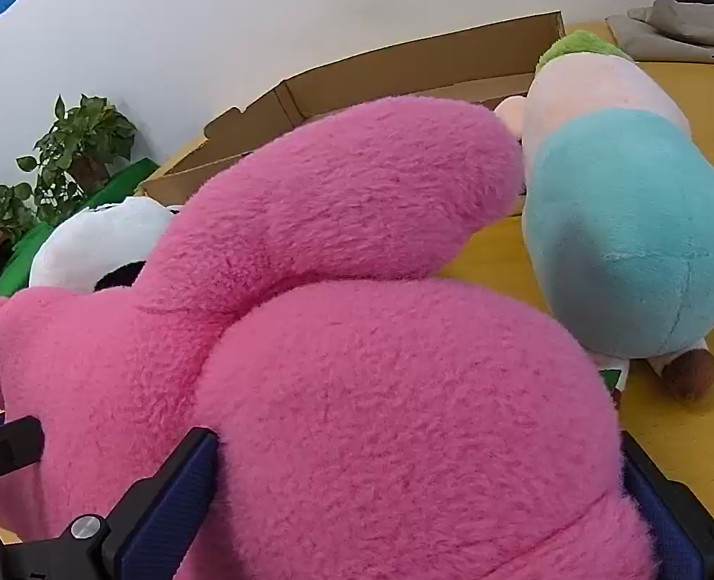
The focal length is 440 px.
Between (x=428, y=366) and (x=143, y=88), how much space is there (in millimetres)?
1435

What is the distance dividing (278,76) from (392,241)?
43.69 inches

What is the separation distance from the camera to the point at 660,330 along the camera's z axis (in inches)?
5.08

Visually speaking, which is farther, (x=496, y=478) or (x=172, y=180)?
(x=172, y=180)

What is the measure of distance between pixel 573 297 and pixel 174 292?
5.33 inches

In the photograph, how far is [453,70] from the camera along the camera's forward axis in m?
0.551

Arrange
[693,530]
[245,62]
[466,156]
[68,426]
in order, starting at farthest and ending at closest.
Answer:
[245,62]
[68,426]
[466,156]
[693,530]

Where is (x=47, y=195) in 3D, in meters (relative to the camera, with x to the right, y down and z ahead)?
(-1.053, -0.318, 1.193)

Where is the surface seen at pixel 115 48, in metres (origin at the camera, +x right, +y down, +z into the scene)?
(-0.782, -0.751, 1.083)

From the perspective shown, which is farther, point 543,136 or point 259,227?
point 543,136

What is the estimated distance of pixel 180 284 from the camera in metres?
0.122

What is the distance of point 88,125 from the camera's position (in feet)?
3.671

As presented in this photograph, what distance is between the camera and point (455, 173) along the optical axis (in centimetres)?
10.3

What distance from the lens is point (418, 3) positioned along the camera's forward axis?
2.724ft

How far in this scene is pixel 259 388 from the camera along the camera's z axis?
0.103 metres

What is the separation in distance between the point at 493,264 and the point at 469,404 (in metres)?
0.189

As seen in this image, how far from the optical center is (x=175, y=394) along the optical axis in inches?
4.60

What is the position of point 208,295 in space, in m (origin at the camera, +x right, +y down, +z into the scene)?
(-0.043, 0.001, 0.121)

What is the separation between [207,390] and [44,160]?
150.0 centimetres

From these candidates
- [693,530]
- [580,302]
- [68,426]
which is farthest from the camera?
[580,302]

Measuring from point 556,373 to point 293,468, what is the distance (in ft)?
0.201

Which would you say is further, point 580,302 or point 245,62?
point 245,62

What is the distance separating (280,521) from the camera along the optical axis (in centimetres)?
8.8
